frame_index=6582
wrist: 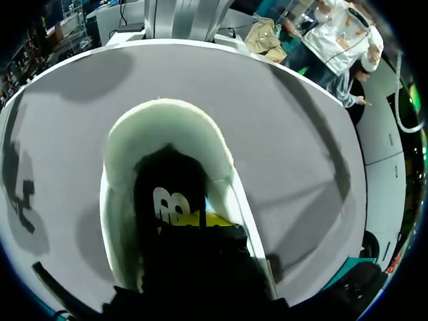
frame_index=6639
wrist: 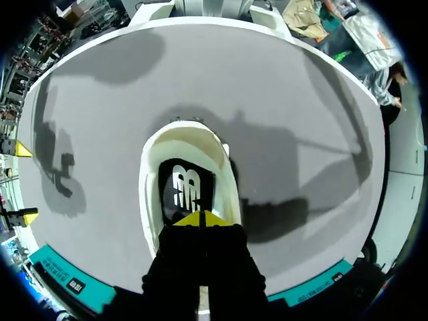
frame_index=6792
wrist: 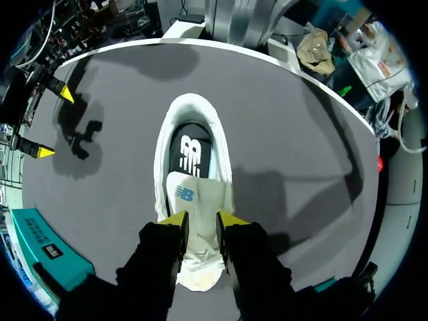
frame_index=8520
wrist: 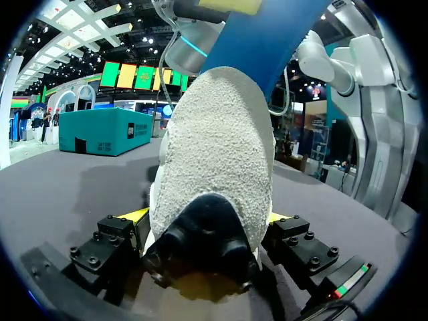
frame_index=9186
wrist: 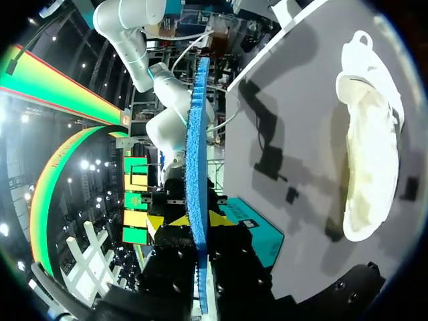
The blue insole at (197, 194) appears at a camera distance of 6.0cm.
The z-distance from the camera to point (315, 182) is 24.8cm.
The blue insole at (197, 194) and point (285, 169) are 37.0cm apart.
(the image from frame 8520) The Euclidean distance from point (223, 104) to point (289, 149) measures 326.2cm.
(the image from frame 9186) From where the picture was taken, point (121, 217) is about 547.5cm away.
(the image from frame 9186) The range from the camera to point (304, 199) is 27.9cm.
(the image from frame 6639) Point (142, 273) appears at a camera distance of 18.9cm.
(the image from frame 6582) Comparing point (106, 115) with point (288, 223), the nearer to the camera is point (106, 115).
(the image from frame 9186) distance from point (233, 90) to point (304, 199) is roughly 70.1cm
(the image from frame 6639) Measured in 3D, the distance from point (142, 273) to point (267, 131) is 34.3cm.
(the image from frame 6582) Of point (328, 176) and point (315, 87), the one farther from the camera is point (315, 87).
